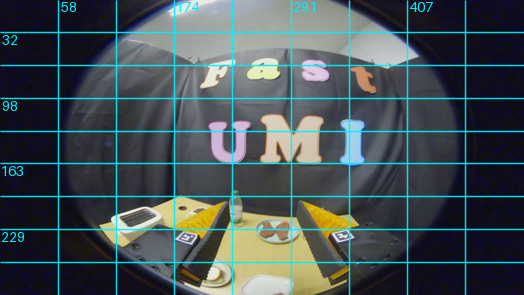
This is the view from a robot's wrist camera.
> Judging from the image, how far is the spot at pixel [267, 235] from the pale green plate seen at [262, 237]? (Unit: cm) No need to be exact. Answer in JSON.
{"answer_cm": 3}
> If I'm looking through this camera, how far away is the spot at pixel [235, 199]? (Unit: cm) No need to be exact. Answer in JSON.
{"answer_cm": 55}
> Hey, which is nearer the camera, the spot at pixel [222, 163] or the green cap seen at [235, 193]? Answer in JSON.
{"answer": "green cap seen at [235, 193]"}
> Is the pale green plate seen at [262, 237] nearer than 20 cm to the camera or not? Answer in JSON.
{"answer": false}
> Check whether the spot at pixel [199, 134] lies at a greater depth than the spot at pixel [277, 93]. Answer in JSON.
{"answer": true}
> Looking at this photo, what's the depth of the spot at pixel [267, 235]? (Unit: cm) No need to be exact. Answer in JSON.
{"answer_cm": 47}
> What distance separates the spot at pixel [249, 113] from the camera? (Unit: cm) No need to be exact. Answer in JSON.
{"answer_cm": 79}
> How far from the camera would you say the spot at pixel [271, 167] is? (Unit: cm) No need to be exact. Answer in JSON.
{"answer_cm": 77}
